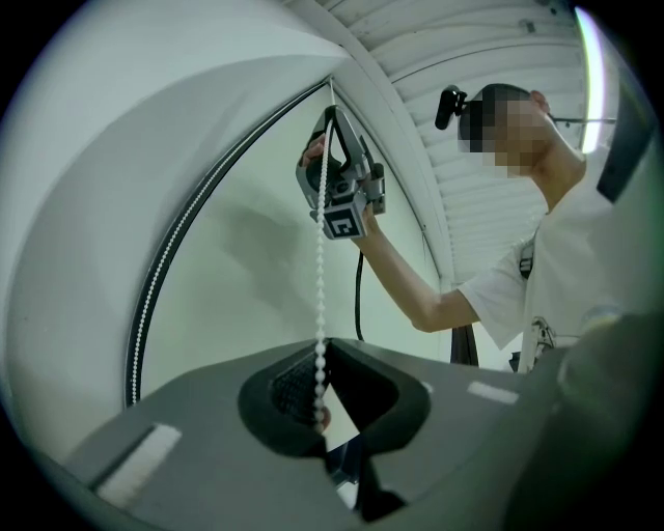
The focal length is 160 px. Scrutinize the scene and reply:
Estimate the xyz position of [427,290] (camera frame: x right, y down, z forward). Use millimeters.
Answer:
(203, 56, 291)

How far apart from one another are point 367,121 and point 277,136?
845mm

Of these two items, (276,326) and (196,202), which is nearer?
(196,202)

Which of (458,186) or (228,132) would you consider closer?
(228,132)

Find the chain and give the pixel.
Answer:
[321, 301]

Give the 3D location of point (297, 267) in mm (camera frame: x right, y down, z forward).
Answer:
(-68, 6, 325)

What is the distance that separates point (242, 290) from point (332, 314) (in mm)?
224

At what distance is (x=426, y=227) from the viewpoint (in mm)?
1605

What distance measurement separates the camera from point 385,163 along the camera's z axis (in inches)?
39.32

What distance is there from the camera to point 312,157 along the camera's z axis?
18.7cm

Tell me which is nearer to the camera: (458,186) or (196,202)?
(196,202)

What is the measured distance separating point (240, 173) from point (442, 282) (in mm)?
3411

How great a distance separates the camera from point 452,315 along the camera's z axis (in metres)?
0.27

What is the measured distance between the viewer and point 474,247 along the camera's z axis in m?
2.03

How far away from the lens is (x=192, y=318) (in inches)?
6.79

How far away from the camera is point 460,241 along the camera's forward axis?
2030 mm

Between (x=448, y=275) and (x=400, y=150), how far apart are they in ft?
9.31

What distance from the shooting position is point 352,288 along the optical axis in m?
0.45
